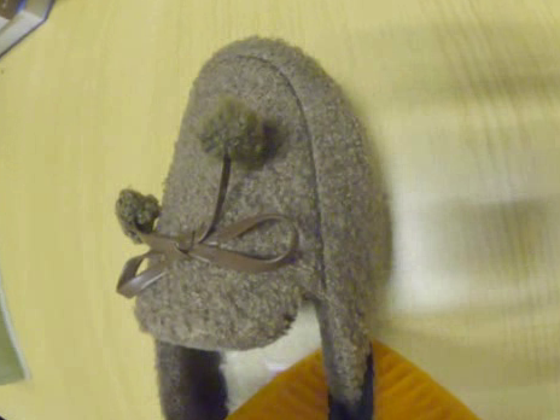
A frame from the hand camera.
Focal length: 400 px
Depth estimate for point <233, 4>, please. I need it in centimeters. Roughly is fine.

23 cm

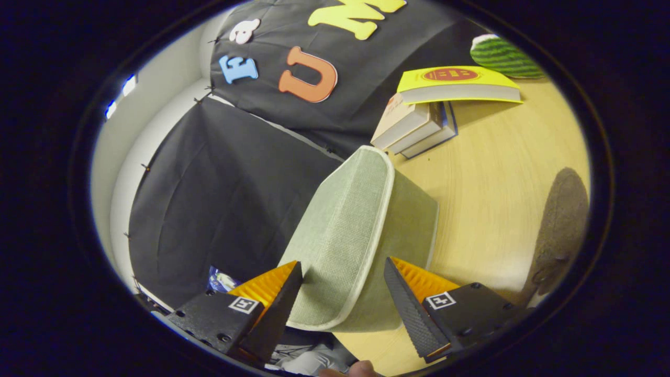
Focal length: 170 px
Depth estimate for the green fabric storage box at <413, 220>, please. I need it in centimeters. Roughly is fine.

20 cm

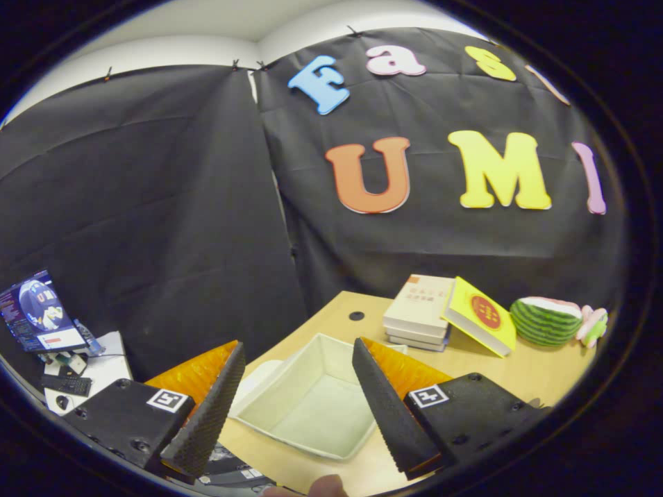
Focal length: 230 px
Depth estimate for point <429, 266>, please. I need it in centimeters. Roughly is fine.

80 cm

